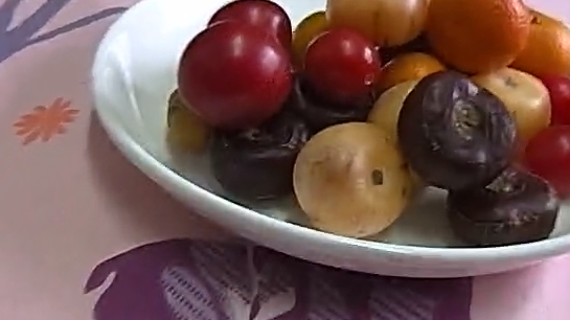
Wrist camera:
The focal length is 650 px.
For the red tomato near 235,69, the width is 1.6 in.
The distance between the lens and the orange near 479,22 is 9.8 in.
